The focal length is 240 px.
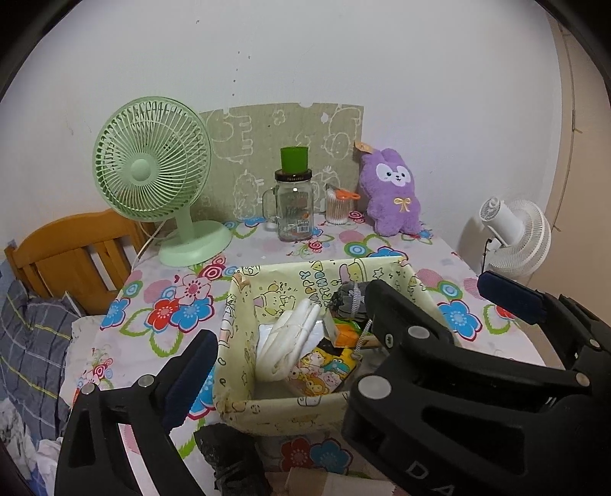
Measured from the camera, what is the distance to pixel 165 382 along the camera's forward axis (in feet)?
0.23

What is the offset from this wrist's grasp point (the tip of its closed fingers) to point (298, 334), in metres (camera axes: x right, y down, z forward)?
(-0.009, 0.027, 0.076)

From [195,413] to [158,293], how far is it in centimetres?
23.7

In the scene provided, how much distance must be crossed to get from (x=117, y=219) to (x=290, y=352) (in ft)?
1.92

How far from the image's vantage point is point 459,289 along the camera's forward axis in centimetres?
35.2

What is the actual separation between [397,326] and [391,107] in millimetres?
594

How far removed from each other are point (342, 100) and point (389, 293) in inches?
20.94

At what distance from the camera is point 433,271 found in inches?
15.50

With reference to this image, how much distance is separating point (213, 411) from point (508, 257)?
83.3 cm

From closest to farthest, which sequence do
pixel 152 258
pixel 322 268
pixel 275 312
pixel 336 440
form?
pixel 336 440 → pixel 322 268 → pixel 275 312 → pixel 152 258

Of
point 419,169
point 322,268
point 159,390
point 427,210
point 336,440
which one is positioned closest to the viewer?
point 159,390

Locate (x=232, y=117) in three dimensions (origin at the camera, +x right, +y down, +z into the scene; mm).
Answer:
(-170, -333, 430)

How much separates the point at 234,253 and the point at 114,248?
0.42 meters

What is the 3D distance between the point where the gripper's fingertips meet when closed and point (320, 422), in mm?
89

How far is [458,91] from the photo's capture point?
429mm

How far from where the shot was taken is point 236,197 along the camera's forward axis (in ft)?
1.79

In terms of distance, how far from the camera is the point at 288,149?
1.279ft

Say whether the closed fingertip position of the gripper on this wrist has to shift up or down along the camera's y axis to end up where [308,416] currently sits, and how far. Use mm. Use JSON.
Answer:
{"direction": "down", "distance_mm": 68}

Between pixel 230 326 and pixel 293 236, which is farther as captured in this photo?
pixel 293 236

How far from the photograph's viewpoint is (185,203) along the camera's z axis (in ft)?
1.13

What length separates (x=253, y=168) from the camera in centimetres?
51.1

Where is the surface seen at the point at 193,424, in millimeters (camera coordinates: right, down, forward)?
(-123, 169, 186)

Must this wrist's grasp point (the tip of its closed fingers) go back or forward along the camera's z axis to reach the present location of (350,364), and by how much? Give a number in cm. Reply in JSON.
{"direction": "forward", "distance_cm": 9.0}

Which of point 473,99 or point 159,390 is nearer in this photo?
point 159,390

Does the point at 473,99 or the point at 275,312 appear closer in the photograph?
the point at 275,312

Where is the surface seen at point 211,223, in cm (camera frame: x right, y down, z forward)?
(-22.8, -10.2, 51.4)

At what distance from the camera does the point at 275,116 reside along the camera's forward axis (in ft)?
1.47
